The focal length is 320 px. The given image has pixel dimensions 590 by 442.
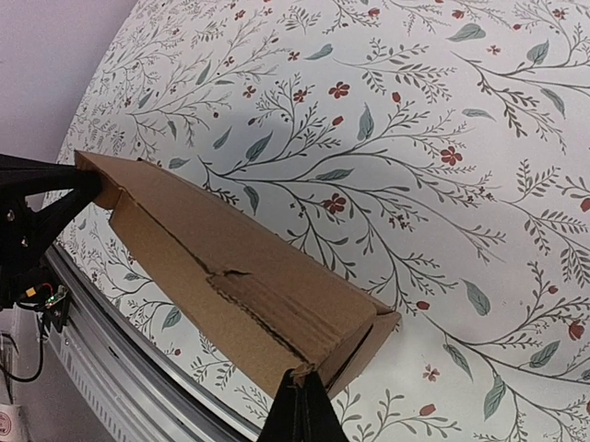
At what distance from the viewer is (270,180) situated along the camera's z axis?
9.90 inches

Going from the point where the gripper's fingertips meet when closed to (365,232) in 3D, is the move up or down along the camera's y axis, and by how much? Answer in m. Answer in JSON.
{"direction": "up", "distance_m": 0.044}

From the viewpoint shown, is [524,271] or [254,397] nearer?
[524,271]

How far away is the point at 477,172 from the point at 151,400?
35.5 centimetres

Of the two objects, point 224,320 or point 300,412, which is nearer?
point 300,412

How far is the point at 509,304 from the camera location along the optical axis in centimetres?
15.7

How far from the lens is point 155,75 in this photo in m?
0.379

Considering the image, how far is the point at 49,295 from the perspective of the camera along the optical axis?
381mm

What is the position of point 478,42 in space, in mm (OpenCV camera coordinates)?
(145, -140, 194)

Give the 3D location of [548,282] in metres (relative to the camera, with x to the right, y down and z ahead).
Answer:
(0.155, 0.039, 0.148)

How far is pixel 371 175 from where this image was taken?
0.215m

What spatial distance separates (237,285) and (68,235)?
45.0 centimetres

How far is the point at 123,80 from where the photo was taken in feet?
1.401

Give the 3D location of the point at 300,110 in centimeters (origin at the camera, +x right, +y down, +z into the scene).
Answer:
(0.3, -9.1, 25.3)

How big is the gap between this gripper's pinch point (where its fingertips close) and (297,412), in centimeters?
2.5

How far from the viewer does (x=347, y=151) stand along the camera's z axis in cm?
22.7

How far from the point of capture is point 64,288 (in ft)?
1.203

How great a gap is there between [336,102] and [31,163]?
8.85 inches

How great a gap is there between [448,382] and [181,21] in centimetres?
53.3

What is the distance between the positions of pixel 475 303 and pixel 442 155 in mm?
99

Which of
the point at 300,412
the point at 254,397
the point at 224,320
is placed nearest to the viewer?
the point at 300,412

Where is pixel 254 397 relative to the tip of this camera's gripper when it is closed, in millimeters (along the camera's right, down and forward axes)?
(-33, 87, 124)

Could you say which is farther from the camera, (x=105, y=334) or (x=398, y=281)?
(x=105, y=334)

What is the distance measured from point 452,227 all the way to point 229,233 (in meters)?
0.136

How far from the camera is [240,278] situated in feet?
0.375

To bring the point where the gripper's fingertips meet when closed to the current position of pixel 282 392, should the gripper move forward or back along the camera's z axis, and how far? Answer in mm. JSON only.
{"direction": "back", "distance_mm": 17}

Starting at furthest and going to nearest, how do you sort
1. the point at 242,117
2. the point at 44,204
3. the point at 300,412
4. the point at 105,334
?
the point at 44,204, the point at 105,334, the point at 242,117, the point at 300,412
